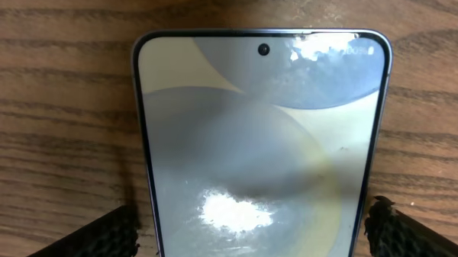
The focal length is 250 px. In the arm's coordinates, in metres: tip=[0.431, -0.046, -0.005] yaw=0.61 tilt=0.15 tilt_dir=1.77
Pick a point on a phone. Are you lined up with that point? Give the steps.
Phone: pixel (260, 98)
Where the gripper would land: (242, 218)
Error right in the image ≈ 0.006 m
Error up in the image ≈ 0.047 m
Image right, in the arm's axes = (cos(yaw), sin(yaw)) = (cos(0.61), sin(0.61)) = (0.820, 0.573)
Image up, in the arm's axes = (-sin(yaw), cos(yaw)) = (-0.573, 0.820)
Move = error right × image right + error up × image up = 0.006 × (0.820, 0.573) + 0.047 × (-0.573, 0.820) = (-0.022, 0.042) m
Goal = tip + move = (0.431, -0.046) + (-0.022, 0.042) = (0.409, -0.004) m
Length of the move = √((-0.022)² + 0.042²) = 0.047 m
Lined up (within 0.02 m)? 0.047 ≥ 0.02, so no
